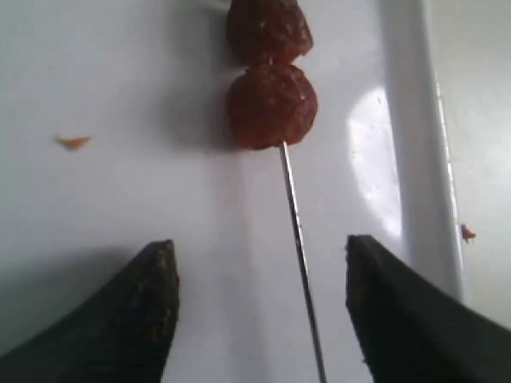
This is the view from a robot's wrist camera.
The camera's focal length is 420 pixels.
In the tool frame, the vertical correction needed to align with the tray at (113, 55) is 5.6 cm up.
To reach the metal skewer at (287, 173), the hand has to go right.
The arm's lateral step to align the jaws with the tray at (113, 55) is 4.3 cm left.
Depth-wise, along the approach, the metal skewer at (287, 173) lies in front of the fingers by 3.3 cm.
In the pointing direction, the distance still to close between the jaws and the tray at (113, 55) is 2.8 cm.
